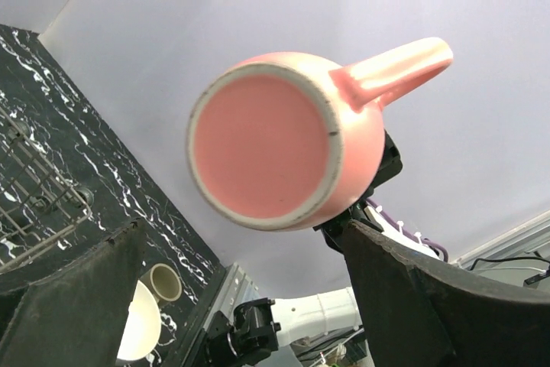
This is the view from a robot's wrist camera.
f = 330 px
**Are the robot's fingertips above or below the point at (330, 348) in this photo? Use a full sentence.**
In the photo, the robot's fingertips are above the point at (330, 348).

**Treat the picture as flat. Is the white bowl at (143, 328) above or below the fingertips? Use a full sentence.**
The white bowl at (143, 328) appears below the fingertips in the picture.

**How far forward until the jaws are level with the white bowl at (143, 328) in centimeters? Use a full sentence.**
The approach depth from the fingertips to the white bowl is about 5.3 centimeters.

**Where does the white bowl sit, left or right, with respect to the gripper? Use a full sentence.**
The side of the gripper that the white bowl is on is the left.

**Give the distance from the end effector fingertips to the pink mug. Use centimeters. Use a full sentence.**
The straight-line distance between the gripper tips and the pink mug is 5.7 centimeters.

